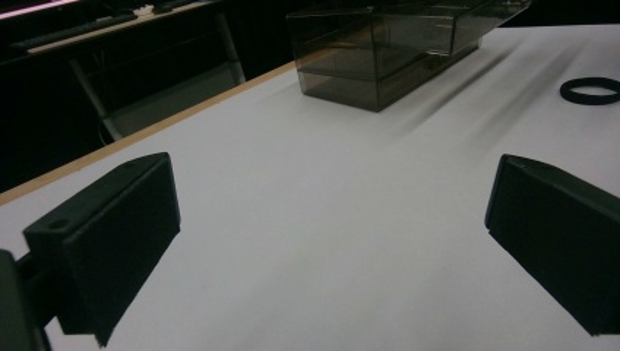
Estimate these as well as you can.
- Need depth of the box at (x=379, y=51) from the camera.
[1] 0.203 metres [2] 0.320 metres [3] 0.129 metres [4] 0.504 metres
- 2
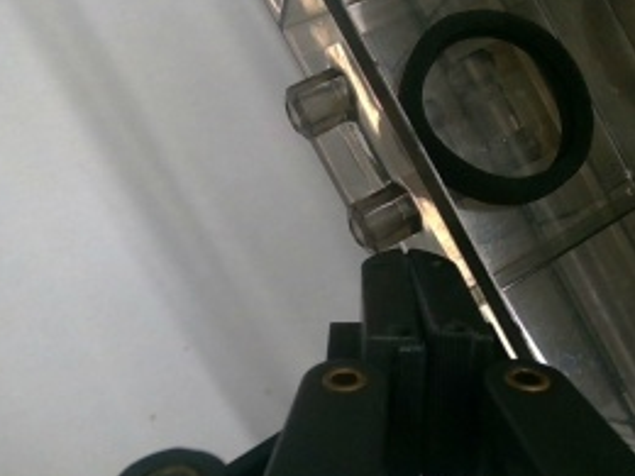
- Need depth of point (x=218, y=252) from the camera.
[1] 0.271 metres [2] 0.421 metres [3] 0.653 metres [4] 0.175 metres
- 4
